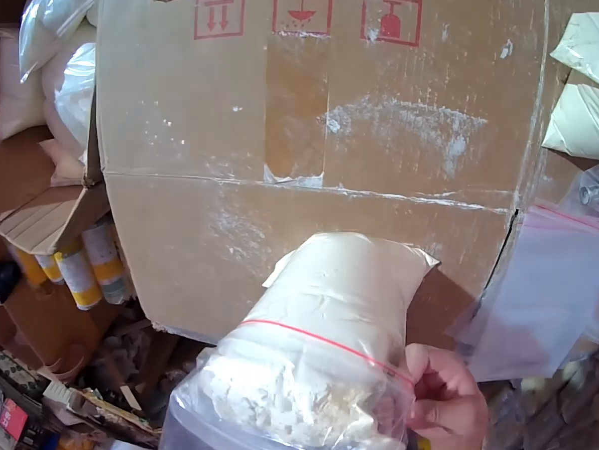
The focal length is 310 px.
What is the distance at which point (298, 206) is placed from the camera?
0.300 meters

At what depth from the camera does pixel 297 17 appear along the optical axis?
215 mm

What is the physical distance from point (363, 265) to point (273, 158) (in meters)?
0.124

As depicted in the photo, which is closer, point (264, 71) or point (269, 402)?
point (269, 402)

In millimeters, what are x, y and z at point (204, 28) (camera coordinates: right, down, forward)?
(-87, -176, 229)

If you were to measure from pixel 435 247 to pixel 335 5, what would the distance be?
25.0 cm

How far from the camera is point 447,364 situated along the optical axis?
0.190m

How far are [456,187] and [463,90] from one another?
0.093 m

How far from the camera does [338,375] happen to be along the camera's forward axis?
16.3 centimetres

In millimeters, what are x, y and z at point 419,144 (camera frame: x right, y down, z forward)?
(105, -71, 252)

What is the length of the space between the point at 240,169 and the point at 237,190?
2.3 centimetres

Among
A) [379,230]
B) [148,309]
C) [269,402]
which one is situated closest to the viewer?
[269,402]

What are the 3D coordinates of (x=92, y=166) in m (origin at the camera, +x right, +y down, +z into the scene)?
(-0.278, -0.078, 0.342)

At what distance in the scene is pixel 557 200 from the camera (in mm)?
248

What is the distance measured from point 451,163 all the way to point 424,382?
0.190 metres

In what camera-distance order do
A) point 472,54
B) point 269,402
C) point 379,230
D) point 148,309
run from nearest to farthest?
point 269,402
point 472,54
point 379,230
point 148,309

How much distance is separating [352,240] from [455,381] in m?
0.145

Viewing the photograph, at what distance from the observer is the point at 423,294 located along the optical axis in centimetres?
33.1

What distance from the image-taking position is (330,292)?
20.7 centimetres

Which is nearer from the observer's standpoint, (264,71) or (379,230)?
(264,71)

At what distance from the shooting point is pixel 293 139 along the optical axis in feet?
0.877

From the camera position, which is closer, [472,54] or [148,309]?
[472,54]

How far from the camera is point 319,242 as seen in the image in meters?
0.266
